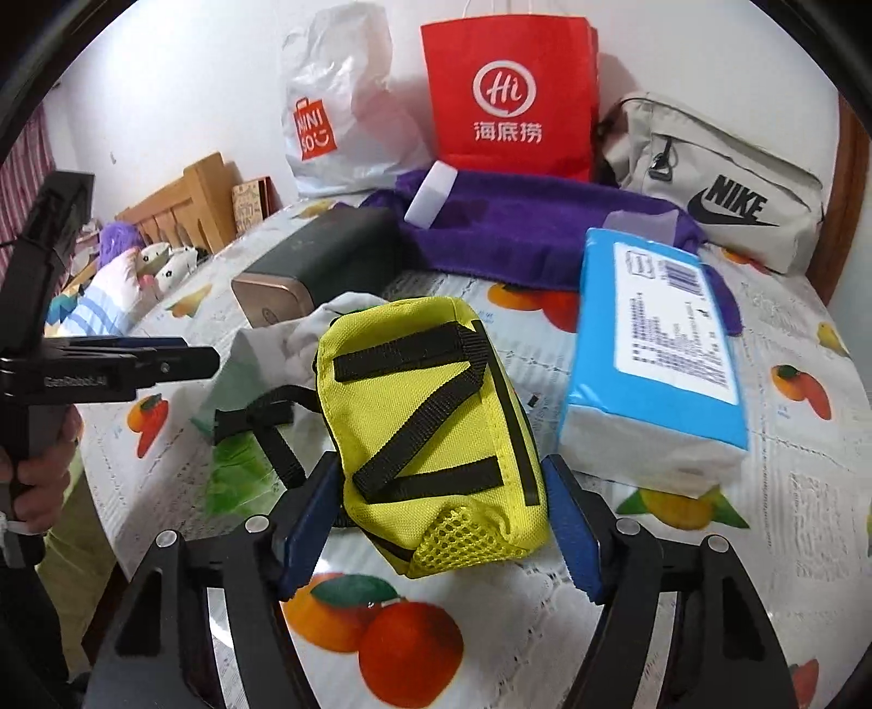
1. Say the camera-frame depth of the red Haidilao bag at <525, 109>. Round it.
around 33 cm
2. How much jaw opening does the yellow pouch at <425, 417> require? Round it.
around 6 cm
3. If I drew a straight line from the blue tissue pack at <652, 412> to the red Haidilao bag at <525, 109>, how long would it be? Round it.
around 42 cm
